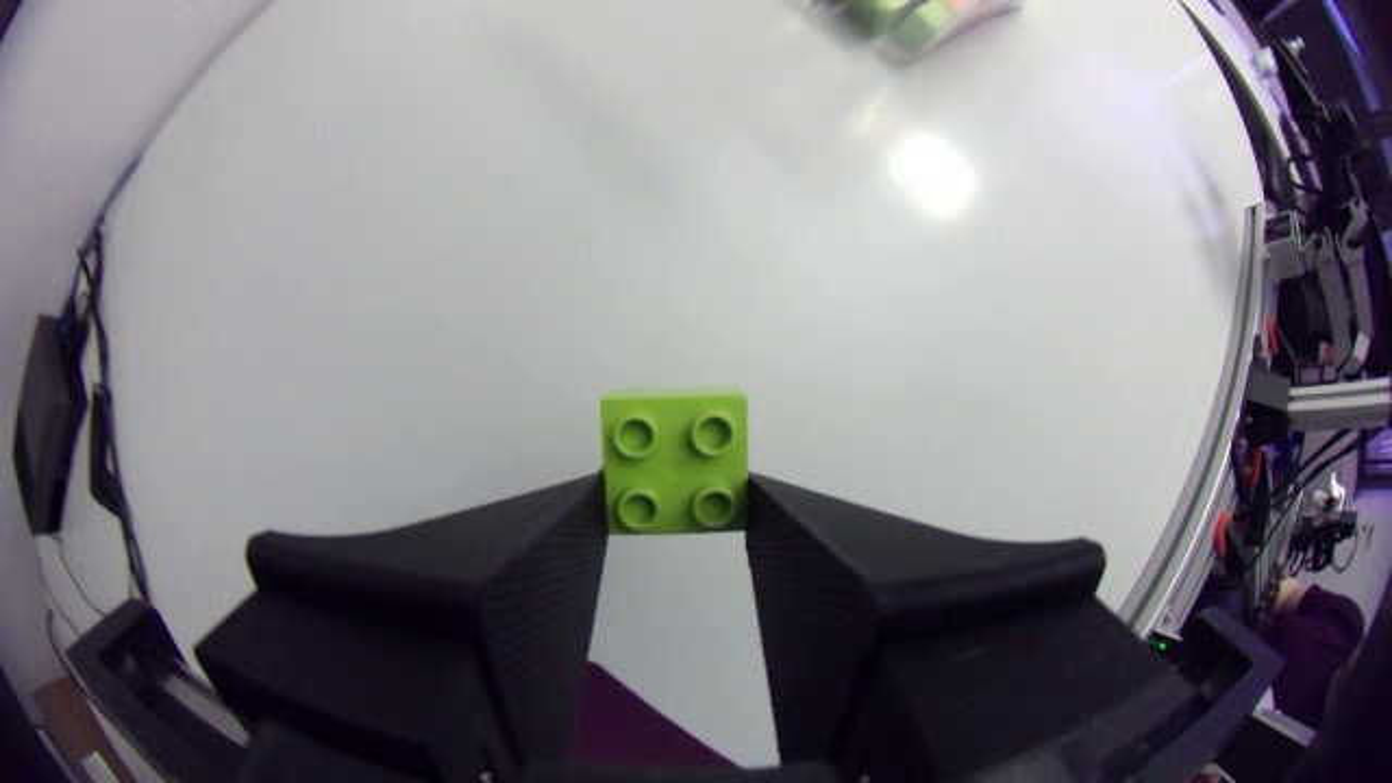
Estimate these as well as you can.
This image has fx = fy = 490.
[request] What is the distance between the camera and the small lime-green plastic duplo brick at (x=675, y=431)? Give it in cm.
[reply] Approximately 10.3 cm
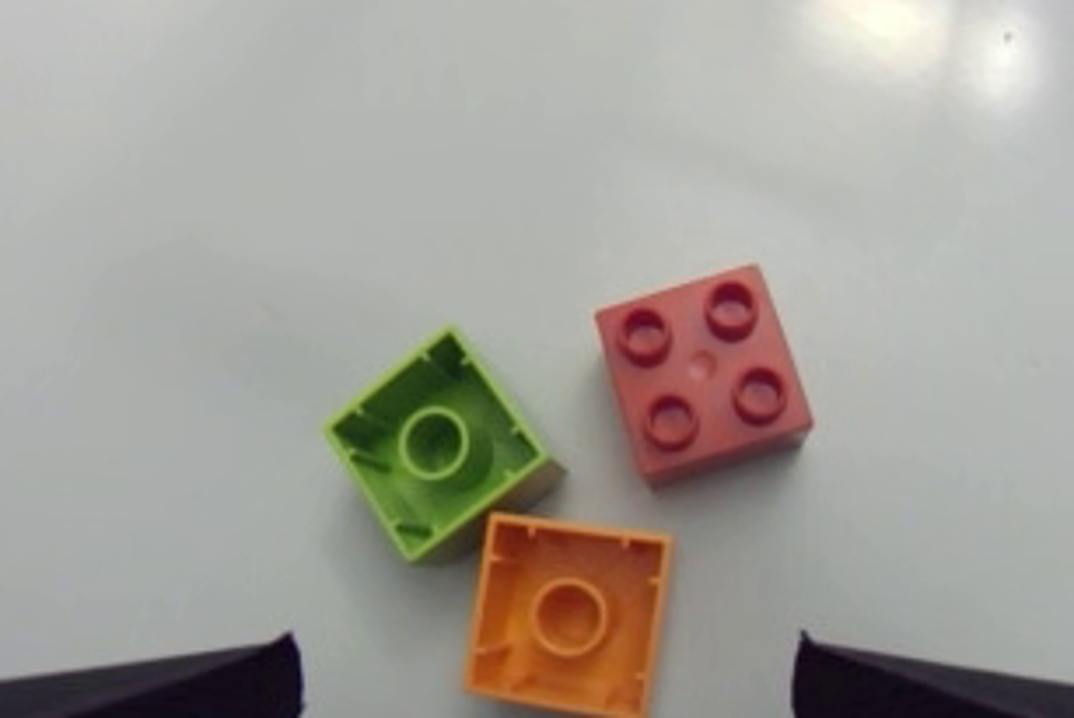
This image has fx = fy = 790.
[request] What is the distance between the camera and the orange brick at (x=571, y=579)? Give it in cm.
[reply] Approximately 13.7 cm
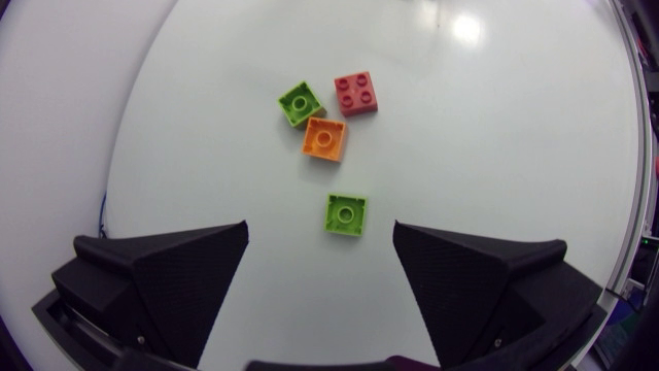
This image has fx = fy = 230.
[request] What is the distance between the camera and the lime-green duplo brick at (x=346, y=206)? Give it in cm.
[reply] Approximately 18.5 cm
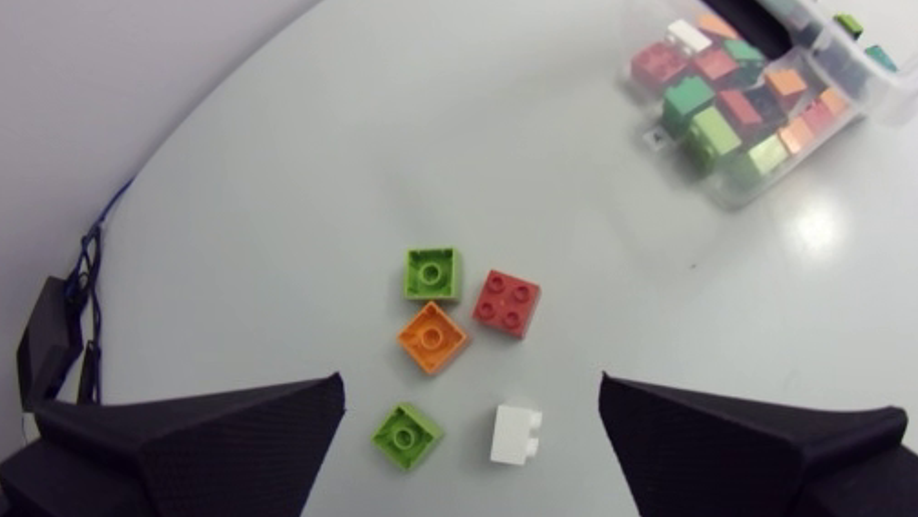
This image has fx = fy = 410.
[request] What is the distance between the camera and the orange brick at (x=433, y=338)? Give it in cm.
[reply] Approximately 25.2 cm
